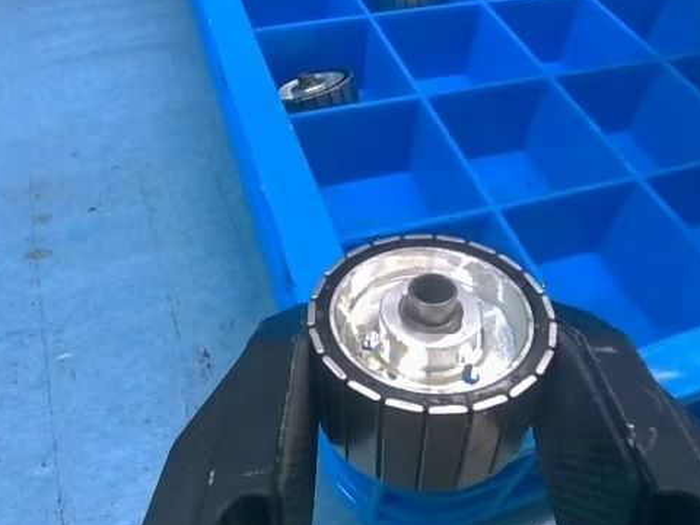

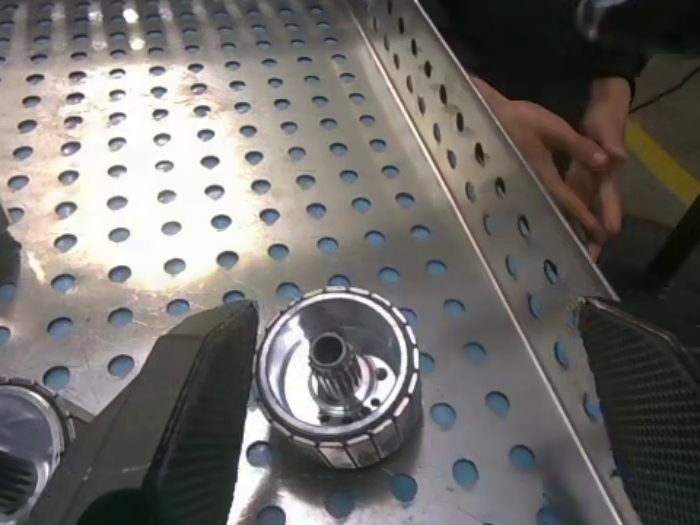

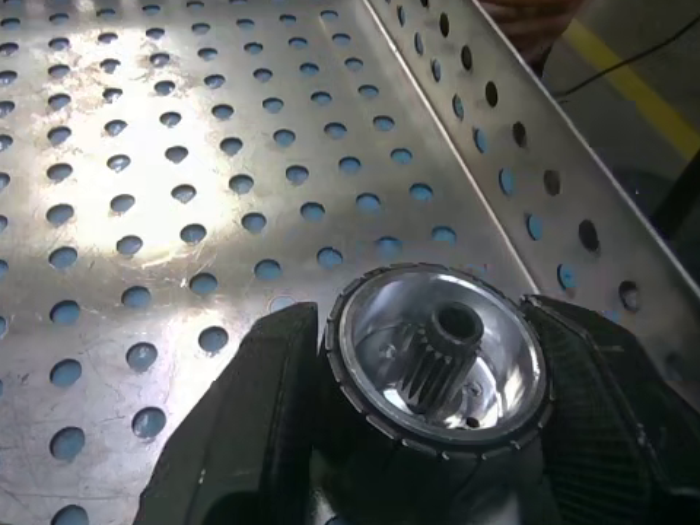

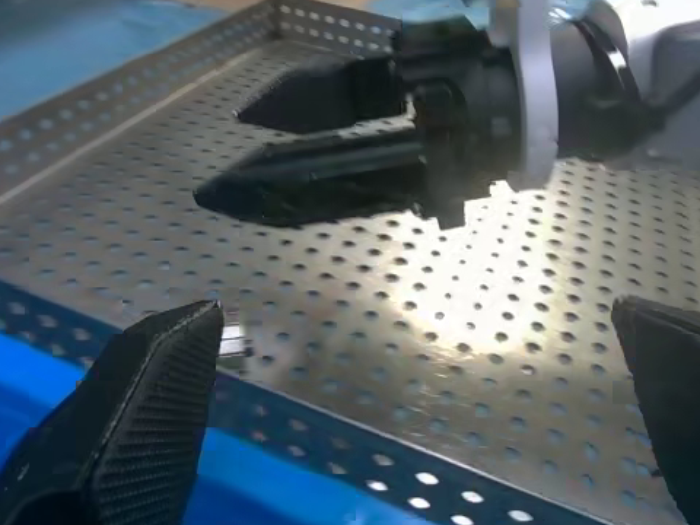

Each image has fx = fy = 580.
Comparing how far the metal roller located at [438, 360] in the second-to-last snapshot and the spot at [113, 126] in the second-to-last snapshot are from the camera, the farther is the spot at [113, 126] in the second-to-last snapshot.
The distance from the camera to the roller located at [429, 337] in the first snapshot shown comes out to 80 mm.
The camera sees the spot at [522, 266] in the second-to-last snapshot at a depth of 142 mm.
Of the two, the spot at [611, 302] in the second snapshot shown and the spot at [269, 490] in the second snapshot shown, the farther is the spot at [269, 490] in the second snapshot shown.
